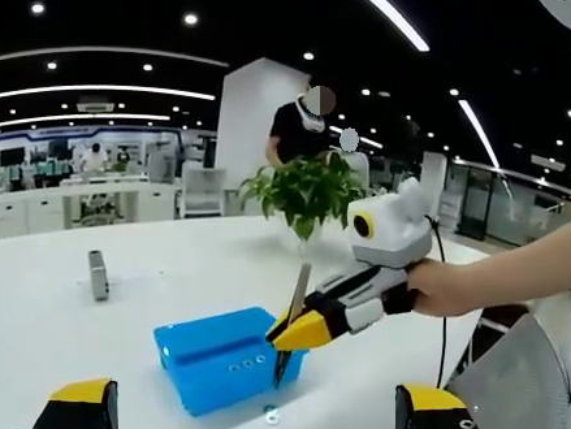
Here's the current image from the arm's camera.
Does the gap between the lens and pixel (260, 310) exceed 100 cm? Answer yes or no. Answer: No.
pixel (471, 224) or pixel (293, 427) nearer to camera Answer: Pixel (293, 427).
I want to know how far pixel (260, 310) is from pixel (324, 242). Answer: 68.6 cm.
Pixel (319, 304) — depth? Answer: 23.0 cm.
depth of pixel (236, 81) Answer: 351.0 cm.
What is the distance between pixel (319, 304) and pixel (77, 352), measured point to point? Answer: 33.8 cm.
